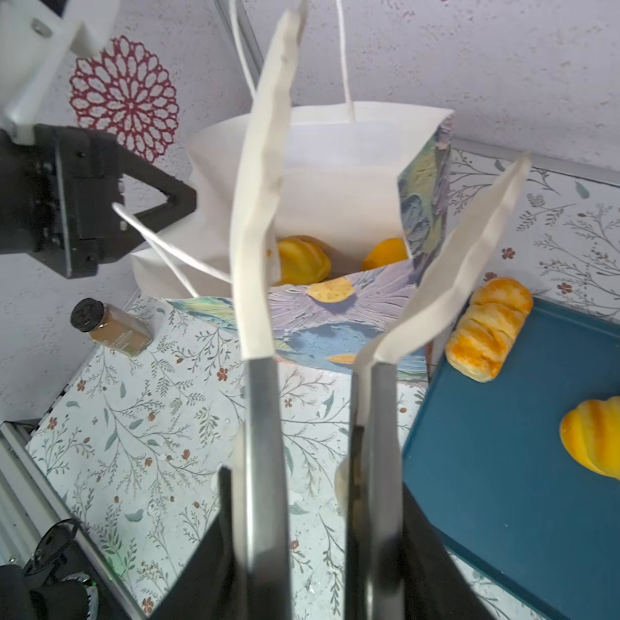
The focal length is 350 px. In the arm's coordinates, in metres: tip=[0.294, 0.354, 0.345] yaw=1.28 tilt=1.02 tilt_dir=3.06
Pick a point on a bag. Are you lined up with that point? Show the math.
Bag: at (351, 164)
Spot straight below the gripper: (319, 499)
Offset right in the picture ≈ -0.002 m
Offset up in the picture ≈ 0.231 m
Picture right, in the arm's axes = (cos(yaw), sin(yaw)) = (cos(1.28), sin(1.28)) = (0.287, 0.958)
Picture up, in the arm's axes = (-sin(yaw), cos(yaw)) = (-0.958, 0.287)
Move = offset right · picture right + offset up · picture up = -0.002 · (0.287, 0.958) + 0.231 · (-0.958, 0.287) = (-0.222, 0.064) m
New position = tip + move = (0.294, 0.354) + (-0.222, 0.064) = (0.072, 0.418) m
Distance to move = √((-0.222)² + 0.064²) = 0.231 m
Lined up (within 0.02 m)? 0.231 ≥ 0.02, so no
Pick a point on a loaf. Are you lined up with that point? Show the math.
Loaf: at (482, 339)
Spot straight below the gripper: (319, 499)
Offset right in the picture ≈ 0.093 m
Offset up in the picture ≈ 0.145 m
Picture right, in the arm's axes = (cos(yaw), sin(yaw)) = (cos(1.28), sin(1.28)) = (0.287, 0.958)
Picture up, in the arm's axes = (-sin(yaw), cos(yaw)) = (-0.958, 0.287)
Move = offset right · picture right + offset up · picture up = 0.093 · (0.287, 0.958) + 0.145 · (-0.958, 0.287) = (-0.112, 0.131) m
New position = tip + move = (0.294, 0.354) + (-0.112, 0.131) = (0.182, 0.485) m
Distance to move = √((-0.112)² + 0.131²) = 0.172 m
Lined up (within 0.02 m)? 0.172 ≥ 0.02, so no
